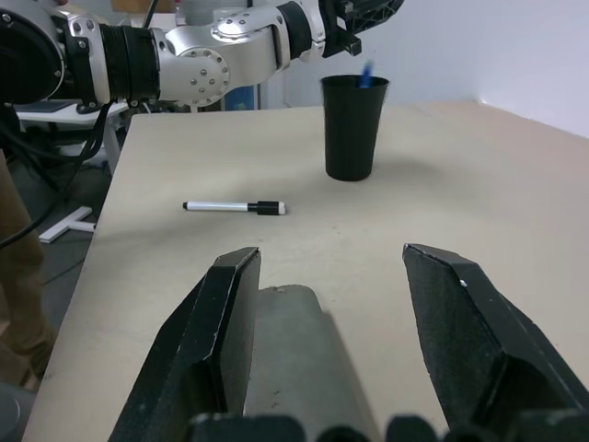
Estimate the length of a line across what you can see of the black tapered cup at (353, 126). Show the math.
Actual size ≈ 6.3 cm
Endpoints: (324, 128), (378, 125)
Size in the image = √((378 - 324)² + (128 - 125)²) = 54 px
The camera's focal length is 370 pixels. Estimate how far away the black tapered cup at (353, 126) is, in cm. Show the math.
Distance from the camera = focal length · actual size / size in the image = 370 · 6.3 / 54 = 43.2 cm
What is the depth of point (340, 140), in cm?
42.7
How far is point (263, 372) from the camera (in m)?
0.192
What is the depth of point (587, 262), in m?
0.329
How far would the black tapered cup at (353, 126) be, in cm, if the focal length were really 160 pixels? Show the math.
Distance from the camera = focal length · actual size / size in the image = 160 · 6.3 / 54 = 18.7 cm
